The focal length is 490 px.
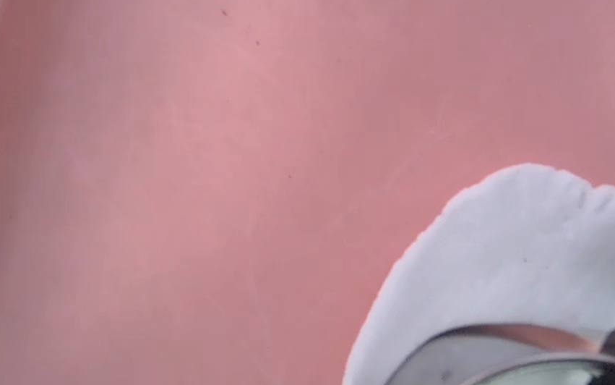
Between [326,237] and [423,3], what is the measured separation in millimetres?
66

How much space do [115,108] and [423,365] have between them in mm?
100

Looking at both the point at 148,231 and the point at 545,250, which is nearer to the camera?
the point at 545,250

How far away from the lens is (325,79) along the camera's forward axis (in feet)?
0.431

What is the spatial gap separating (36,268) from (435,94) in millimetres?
117

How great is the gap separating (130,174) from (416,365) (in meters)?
0.087

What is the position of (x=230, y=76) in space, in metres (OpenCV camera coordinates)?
(-0.020, -0.029, 0.133)

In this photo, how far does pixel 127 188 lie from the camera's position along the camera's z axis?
13.8 centimetres

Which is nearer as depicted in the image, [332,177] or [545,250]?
[545,250]

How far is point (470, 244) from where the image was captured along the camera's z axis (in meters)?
0.113

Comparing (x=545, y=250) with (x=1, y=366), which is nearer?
(x=545, y=250)

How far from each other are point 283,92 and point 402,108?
33mm

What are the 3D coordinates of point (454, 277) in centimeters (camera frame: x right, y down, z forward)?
(3.6, 1.9, 11.4)

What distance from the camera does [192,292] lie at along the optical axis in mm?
142

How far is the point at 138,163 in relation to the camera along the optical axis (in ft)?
0.449

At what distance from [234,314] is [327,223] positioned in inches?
1.39

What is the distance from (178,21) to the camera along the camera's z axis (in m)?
0.132

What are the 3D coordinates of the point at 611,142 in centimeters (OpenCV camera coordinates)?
(8.6, -1.3, 12.7)

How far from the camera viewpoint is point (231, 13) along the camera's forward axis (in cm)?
13.1

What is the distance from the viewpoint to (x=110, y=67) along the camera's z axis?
5.27 inches

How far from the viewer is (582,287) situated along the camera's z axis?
112 mm
